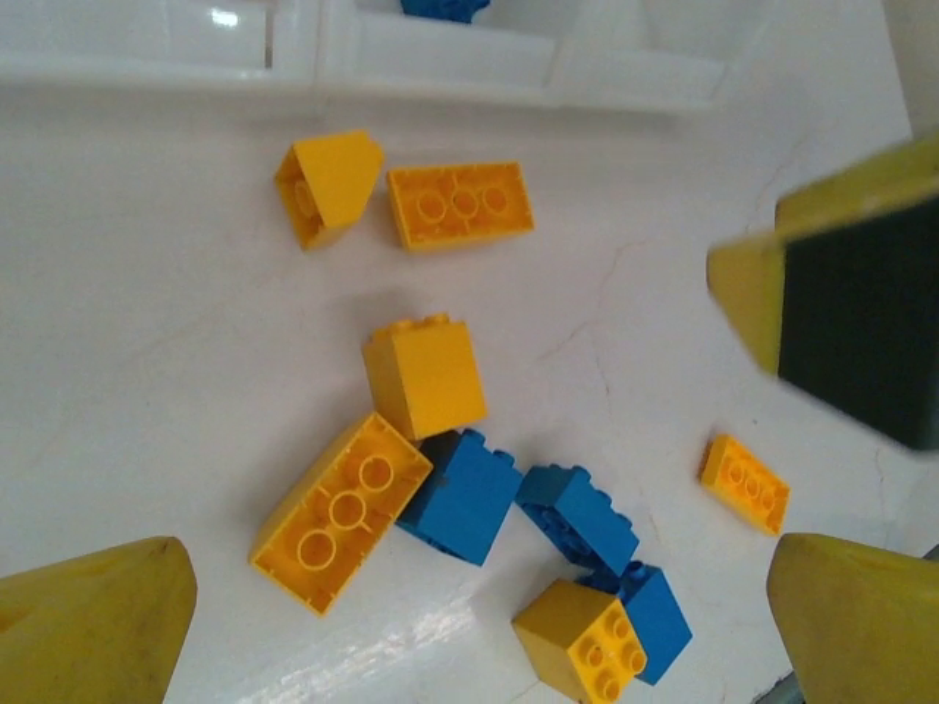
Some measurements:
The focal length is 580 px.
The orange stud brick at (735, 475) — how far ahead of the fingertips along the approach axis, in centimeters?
19.3 cm
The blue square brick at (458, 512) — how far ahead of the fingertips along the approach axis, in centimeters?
9.4 cm
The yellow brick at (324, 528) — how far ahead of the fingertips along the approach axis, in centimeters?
8.3 cm
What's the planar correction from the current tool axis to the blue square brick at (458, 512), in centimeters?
Left: 0.7 cm and down: 7.2 cm
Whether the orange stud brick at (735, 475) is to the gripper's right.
Yes
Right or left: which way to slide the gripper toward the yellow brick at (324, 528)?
Left
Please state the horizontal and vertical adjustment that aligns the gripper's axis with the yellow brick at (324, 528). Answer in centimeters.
Left: 5.2 cm and down: 6.9 cm
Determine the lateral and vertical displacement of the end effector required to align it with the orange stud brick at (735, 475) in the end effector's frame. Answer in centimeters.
Right: 14.7 cm and down: 13.1 cm
